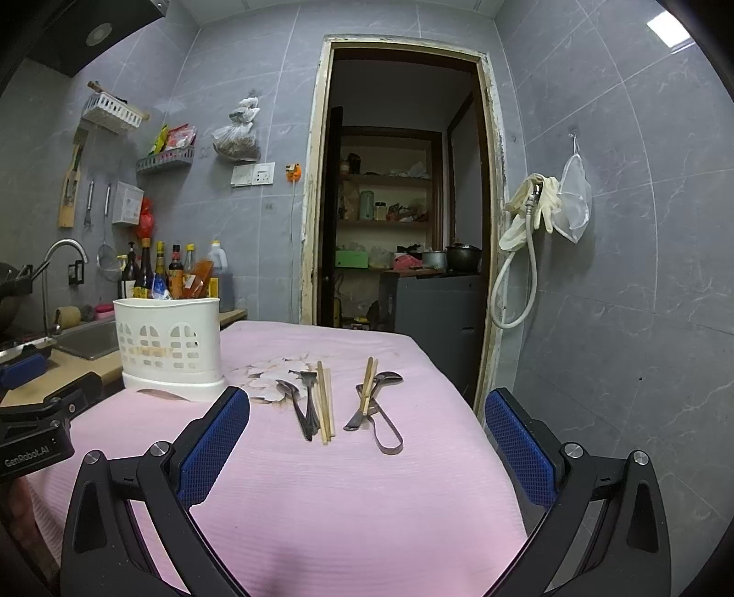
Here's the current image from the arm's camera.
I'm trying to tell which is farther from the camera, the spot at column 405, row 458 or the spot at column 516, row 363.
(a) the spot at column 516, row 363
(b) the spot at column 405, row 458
a
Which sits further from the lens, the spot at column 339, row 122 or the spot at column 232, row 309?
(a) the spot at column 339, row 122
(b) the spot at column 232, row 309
a
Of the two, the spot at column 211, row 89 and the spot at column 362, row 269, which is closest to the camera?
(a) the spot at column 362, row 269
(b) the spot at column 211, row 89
b
